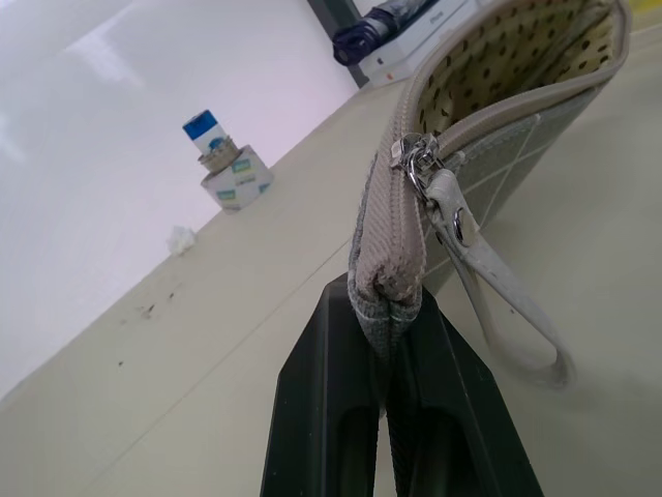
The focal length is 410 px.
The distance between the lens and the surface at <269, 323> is 29.1 cm.
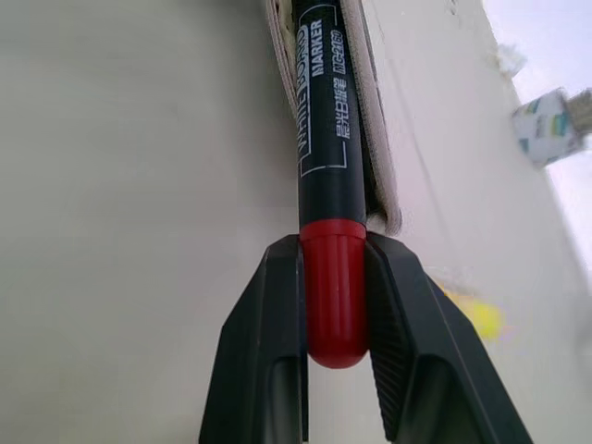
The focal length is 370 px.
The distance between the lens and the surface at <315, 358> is 7.9 cm.
